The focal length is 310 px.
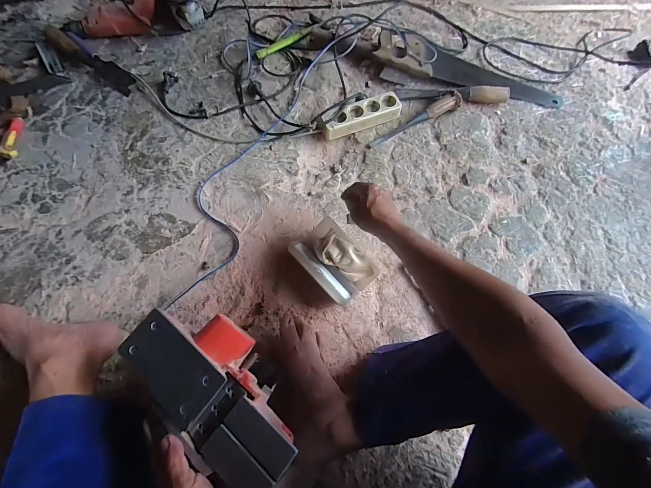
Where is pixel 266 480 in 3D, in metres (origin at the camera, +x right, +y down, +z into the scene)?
(-0.064, 0.258, 0.342)

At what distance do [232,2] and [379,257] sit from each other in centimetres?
88.2

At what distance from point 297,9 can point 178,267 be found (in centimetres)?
86.3

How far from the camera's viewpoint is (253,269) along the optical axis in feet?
2.019

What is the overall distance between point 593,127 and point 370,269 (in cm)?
70.6

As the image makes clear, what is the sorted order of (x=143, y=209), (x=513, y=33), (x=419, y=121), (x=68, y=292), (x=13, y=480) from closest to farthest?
(x=13, y=480)
(x=68, y=292)
(x=143, y=209)
(x=419, y=121)
(x=513, y=33)

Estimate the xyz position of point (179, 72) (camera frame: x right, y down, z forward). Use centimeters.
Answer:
(-38.2, -44.8, 81.9)

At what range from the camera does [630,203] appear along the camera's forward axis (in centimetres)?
69.6

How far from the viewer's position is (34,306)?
0.569 metres

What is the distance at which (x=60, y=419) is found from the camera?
0.401 m

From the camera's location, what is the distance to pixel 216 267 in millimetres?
615

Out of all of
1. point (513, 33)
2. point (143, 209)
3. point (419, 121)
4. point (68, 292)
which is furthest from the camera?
point (513, 33)

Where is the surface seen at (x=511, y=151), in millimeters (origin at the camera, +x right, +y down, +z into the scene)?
(448, -223, 758)

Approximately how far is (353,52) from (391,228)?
63.8 centimetres

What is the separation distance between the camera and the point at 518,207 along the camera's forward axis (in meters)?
0.696

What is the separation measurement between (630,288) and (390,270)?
0.472m

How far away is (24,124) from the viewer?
2.409ft

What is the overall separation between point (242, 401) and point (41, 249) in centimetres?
54.9

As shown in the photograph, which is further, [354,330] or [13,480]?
[354,330]

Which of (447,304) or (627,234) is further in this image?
(627,234)

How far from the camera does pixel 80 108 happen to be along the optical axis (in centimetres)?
77.5

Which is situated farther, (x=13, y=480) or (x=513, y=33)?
(x=513, y=33)

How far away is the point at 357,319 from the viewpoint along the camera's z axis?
599 millimetres
